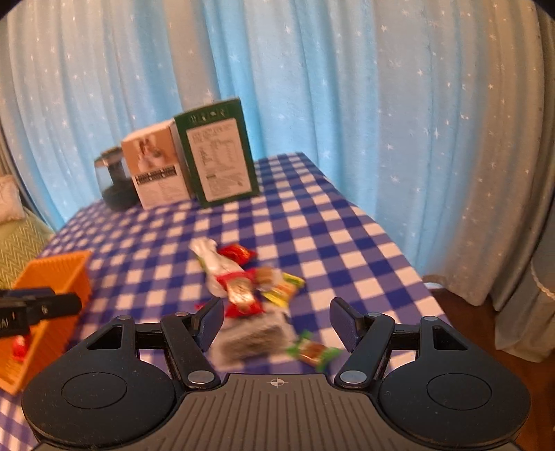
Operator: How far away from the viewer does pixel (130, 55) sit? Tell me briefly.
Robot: Close to 58.7 cm.
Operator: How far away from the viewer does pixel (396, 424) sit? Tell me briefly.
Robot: Close to 3.7 cm.
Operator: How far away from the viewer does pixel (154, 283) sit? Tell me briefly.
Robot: Close to 35.8 cm.
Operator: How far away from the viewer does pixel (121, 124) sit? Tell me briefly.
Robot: Close to 74.5 cm.
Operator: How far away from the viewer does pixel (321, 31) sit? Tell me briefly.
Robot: Close to 56.5 cm.
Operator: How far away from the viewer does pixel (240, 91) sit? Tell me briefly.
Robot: Close to 70.7 cm.
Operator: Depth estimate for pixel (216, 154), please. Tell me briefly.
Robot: The camera is 46.0 cm from pixel (216, 154).
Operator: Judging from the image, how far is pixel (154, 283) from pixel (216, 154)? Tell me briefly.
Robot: I'd say 25.8 cm.
